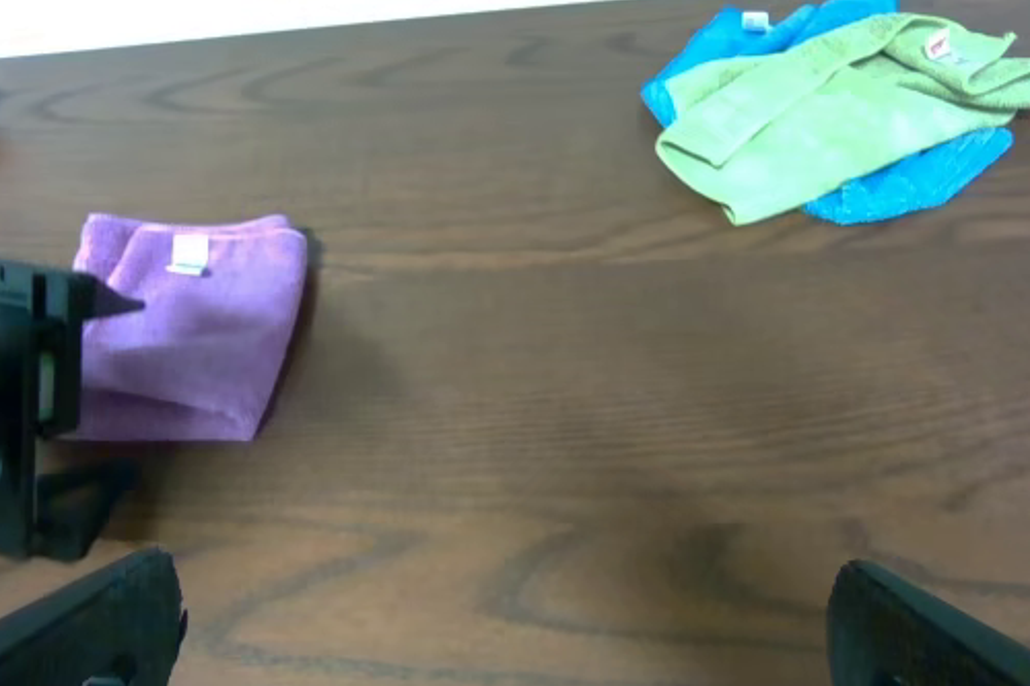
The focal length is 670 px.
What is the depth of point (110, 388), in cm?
37.6
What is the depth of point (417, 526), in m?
0.34
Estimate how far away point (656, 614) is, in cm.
30.2
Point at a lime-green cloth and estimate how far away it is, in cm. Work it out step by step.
Location: (800, 118)
Endpoints: (666, 164), (1006, 50)
Size in pixels = sqrt((1006 - 666)^2 + (164 - 50)^2) = 359 px
Actual size ≈ 25.9 cm
Depth = focal length * actual size / size in pixels = 670 * 25.9 / 359 = 48.3 cm
